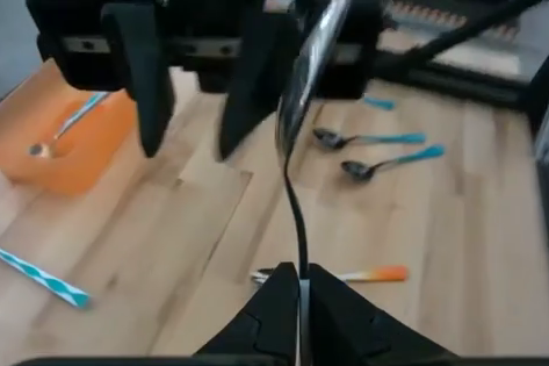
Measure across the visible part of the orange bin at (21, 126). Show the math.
True size ≈ 15.1 cm
Opposite edges: (15, 90), (104, 168)
Apparent size = √((104 - 15)² + (168 - 90)²) = 118 px
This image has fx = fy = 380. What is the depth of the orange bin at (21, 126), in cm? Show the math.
Depth = focal length · true size / apparent size = 380 · 15.1 / 118 = 48.6 cm
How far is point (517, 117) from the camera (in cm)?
59.1
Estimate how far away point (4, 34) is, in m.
2.255
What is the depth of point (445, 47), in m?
0.567
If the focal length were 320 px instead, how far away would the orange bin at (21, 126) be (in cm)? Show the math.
Depth = focal length · true size / apparent size = 320 · 15.1 / 118 = 40.9 cm
